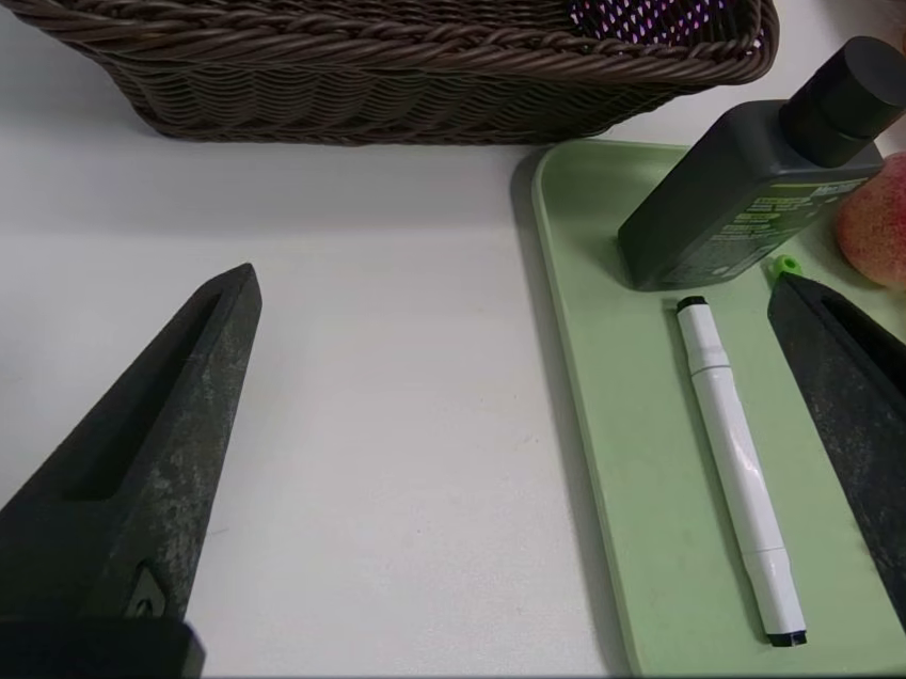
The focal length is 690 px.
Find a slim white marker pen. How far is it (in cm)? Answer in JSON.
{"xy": [709, 364], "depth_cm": 31.5}
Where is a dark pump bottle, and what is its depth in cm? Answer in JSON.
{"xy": [784, 156], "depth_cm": 25.3}
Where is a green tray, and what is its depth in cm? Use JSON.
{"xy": [685, 597], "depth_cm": 27.9}
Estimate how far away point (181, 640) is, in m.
0.060
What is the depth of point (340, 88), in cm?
27.0
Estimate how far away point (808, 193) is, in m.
0.265
